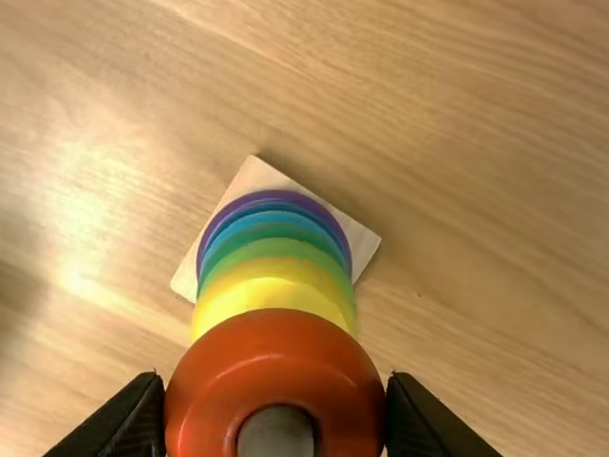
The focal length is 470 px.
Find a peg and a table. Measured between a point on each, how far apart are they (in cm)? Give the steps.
Peg: pixel (276, 447), depth ≈ 8.3 cm
Table: pixel (500, 118), depth ≈ 25.7 cm
Offset across the image ≈ 15.9 cm
Depth offset = 25.7 - 8.3 = 17.4 cm
Total distance = √(offset across the image² + depth offset²) = √(15.9² + 17.4²) = 23.6 cm
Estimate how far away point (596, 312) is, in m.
0.273
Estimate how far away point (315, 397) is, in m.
0.083
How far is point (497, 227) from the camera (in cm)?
26.6
